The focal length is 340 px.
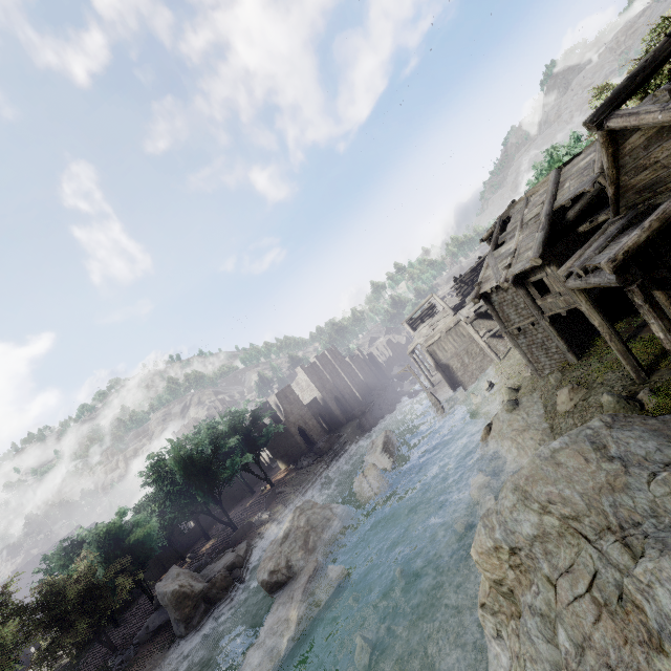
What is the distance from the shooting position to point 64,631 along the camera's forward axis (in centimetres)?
2333

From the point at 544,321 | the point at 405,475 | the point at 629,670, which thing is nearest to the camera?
the point at 629,670

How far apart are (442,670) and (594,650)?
7.28 m

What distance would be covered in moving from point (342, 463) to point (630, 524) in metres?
36.0

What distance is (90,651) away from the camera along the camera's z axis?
2934 centimetres

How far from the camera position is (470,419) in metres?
26.0

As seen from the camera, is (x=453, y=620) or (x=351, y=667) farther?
(x=351, y=667)

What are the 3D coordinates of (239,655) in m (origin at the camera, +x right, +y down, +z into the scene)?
(-5.26, 17.56, 18.39)

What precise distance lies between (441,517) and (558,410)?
806 centimetres

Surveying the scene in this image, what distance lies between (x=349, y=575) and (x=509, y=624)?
1207cm

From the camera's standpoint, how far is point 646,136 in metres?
7.93

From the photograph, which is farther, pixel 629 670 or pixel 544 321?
pixel 544 321

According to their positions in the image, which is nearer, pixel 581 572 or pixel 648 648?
pixel 648 648

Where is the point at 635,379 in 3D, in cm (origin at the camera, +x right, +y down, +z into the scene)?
(1144, 166, 1277)

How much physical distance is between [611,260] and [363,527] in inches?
852

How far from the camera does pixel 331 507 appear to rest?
2609cm

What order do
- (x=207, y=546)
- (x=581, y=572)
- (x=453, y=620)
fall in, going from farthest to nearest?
(x=207, y=546)
(x=453, y=620)
(x=581, y=572)

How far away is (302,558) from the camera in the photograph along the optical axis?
20.6 meters

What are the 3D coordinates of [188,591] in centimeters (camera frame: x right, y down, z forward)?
(-1011, 1759, 2302)

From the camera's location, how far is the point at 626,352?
12.6 m

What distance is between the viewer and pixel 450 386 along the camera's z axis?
116ft

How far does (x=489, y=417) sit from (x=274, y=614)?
1747 cm

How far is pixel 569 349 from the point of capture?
17.9m
